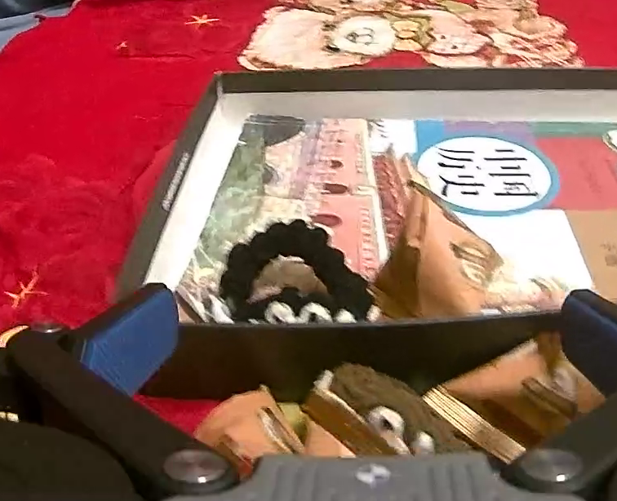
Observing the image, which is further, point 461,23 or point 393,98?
point 461,23

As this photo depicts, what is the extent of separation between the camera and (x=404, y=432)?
15.3 cm

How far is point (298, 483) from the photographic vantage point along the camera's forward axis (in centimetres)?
6.4

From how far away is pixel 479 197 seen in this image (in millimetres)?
305

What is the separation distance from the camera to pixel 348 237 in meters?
0.285

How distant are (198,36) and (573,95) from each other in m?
0.316

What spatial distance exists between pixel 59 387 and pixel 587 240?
25.2 centimetres

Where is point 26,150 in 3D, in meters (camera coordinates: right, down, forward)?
(-0.175, -0.055, 0.343)

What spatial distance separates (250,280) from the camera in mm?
238

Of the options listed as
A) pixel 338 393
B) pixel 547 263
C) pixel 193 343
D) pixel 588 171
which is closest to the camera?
pixel 338 393

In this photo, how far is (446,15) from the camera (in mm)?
541

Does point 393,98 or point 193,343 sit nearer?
point 193,343

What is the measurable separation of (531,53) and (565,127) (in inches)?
5.25

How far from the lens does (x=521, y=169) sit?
320 millimetres

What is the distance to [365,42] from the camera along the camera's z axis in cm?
48.7

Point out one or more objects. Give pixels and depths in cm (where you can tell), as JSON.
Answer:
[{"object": "shallow black-walled box", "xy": [448, 81], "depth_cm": 36.1}, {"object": "textbook", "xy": [546, 188], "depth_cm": 30.4}, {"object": "black scrunchie", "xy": [293, 278]}, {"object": "brown triangular packet", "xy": [448, 270], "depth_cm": 21.5}]

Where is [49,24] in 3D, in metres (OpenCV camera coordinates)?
(-0.260, -0.210, 0.528)
